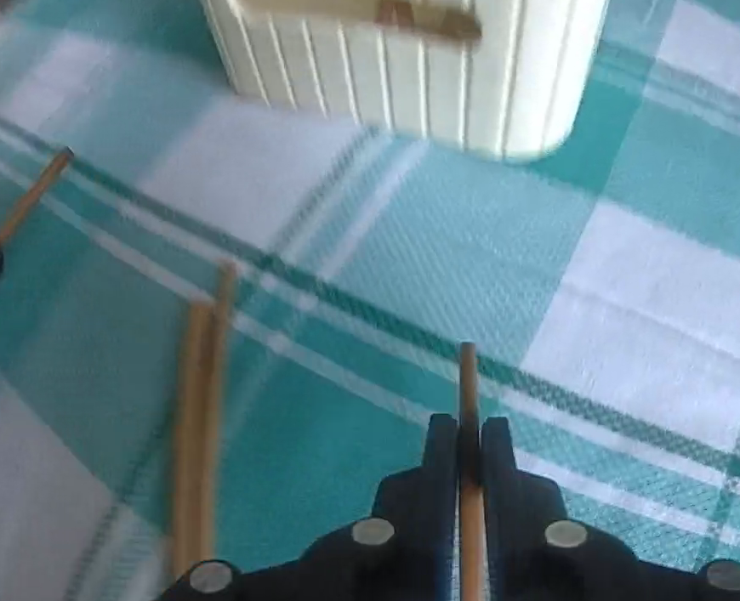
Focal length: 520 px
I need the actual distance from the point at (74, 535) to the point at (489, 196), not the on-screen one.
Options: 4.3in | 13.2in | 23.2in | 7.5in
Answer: 7.5in
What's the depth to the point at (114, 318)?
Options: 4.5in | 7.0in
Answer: 7.0in
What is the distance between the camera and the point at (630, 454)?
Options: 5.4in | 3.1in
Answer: 5.4in
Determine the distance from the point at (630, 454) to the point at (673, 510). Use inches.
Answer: 0.9in
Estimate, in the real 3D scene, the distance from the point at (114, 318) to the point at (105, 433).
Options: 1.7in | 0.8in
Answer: 1.7in
